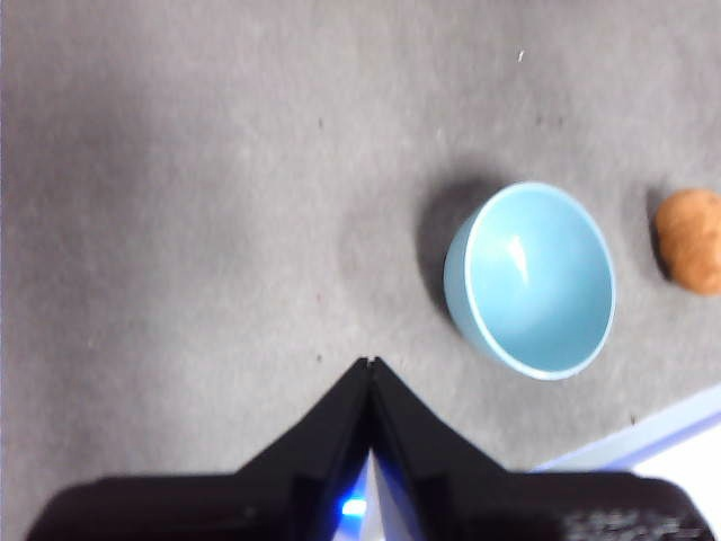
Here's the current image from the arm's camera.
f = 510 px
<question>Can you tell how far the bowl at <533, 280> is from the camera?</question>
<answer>374 mm</answer>
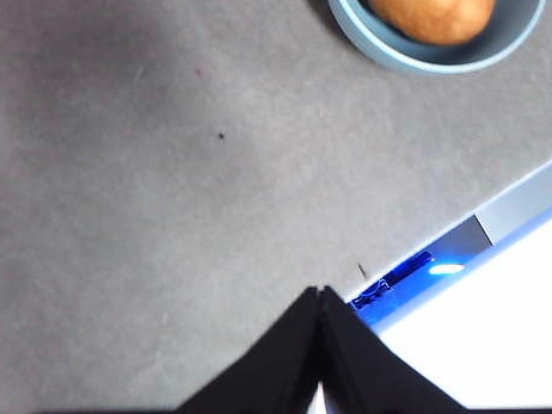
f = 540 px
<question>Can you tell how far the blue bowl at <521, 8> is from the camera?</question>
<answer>276 mm</answer>
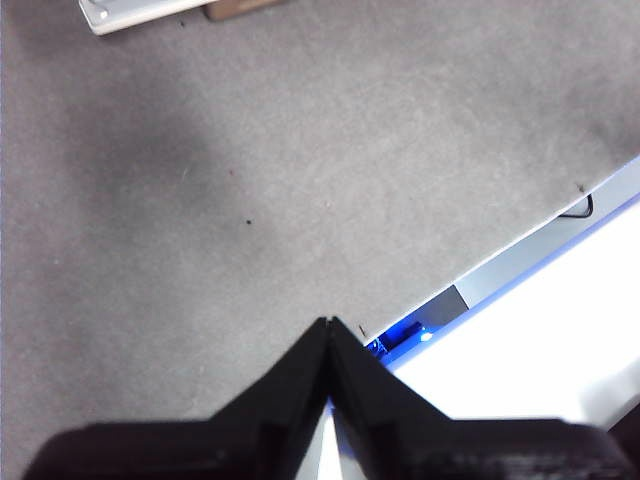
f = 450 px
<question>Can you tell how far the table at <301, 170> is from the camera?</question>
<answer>322 mm</answer>
